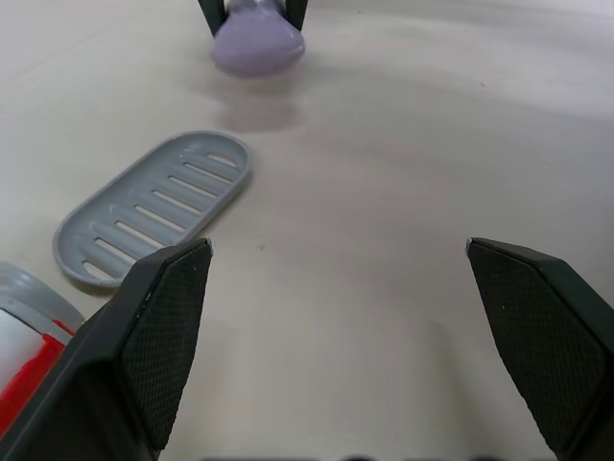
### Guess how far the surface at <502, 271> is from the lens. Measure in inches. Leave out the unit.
3.4

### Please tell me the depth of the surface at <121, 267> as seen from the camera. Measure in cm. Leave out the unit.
15.5

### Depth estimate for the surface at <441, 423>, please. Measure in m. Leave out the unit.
0.097

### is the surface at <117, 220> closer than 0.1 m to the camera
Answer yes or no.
No.

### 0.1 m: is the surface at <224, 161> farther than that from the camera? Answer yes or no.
Yes.

